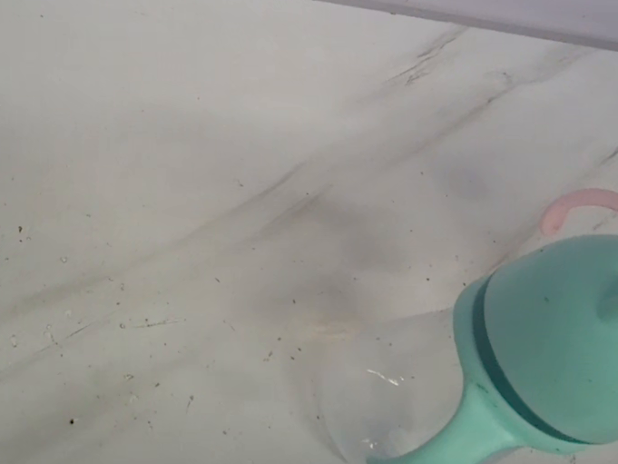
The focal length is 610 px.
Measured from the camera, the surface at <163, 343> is 34.4 cm away.
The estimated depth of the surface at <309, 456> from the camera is 36.2 cm.
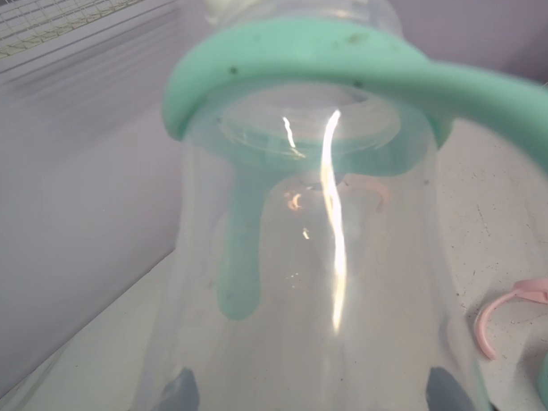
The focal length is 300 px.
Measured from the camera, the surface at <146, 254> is 55.6 cm away.
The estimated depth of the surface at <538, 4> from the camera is 48.6 cm.
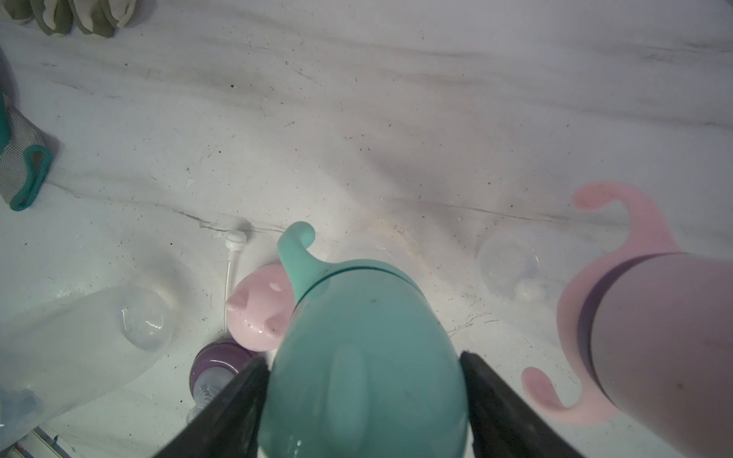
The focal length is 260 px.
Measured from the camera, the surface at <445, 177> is 23.8 cm away.
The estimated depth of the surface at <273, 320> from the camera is 20.3 cm.
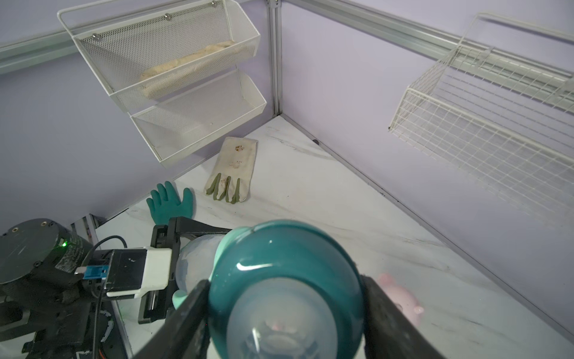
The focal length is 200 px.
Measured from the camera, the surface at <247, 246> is 7.9 cm away.
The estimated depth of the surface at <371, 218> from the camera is 58.4 cm.
